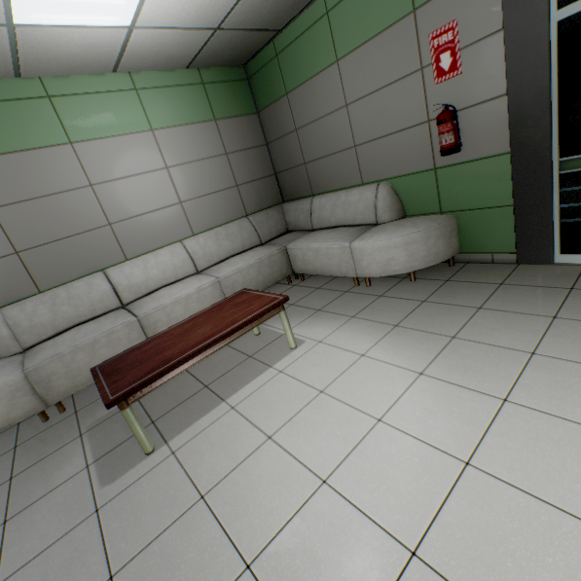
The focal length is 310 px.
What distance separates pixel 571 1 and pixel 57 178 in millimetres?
5029

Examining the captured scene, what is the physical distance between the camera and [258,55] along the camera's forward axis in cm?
462

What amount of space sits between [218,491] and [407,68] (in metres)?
4.12

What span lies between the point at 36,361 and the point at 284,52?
4806 millimetres

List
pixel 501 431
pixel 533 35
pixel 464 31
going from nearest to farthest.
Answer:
pixel 501 431 → pixel 533 35 → pixel 464 31

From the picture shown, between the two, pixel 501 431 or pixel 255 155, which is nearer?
pixel 501 431

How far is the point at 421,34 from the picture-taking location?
3.04 metres

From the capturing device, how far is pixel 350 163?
14.0ft

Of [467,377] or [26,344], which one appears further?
[26,344]

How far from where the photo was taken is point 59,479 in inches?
88.0

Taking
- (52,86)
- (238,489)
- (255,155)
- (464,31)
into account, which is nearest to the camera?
(238,489)

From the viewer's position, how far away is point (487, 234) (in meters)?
3.41

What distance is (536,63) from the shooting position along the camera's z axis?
255 centimetres

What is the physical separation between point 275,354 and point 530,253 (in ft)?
8.98

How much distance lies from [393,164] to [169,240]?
3.17 m

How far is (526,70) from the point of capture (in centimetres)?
261

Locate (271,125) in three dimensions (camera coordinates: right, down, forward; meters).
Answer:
(-0.32, -2.71, 5.05)

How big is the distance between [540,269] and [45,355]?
16.0 feet

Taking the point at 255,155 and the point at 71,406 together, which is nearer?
the point at 71,406

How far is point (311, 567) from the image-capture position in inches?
51.9

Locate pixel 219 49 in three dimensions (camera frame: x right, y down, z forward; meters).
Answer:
(-0.94, -3.19, 4.05)

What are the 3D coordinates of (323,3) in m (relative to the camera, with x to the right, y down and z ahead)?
(0.38, -3.35, 3.59)

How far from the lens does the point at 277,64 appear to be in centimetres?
443
